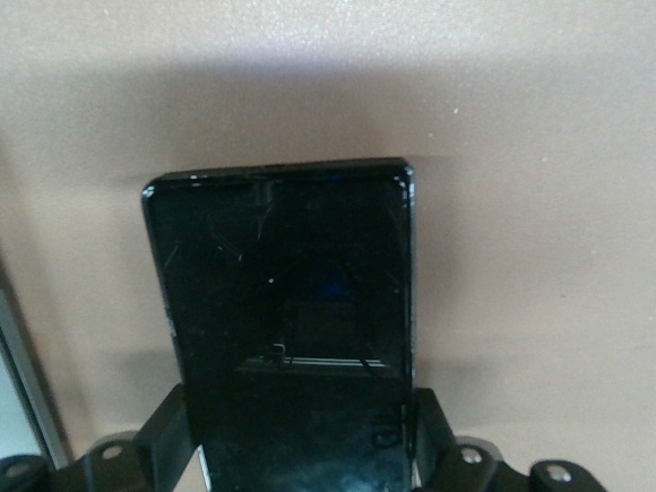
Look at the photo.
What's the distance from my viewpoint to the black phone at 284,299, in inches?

~4.8 inches

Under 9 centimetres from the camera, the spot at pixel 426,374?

no

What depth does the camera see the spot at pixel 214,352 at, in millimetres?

~130 millimetres

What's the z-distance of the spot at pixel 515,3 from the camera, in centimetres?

~10.6 centimetres

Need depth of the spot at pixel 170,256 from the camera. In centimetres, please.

~12.0 centimetres

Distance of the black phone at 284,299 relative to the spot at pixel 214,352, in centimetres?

~2.8 centimetres

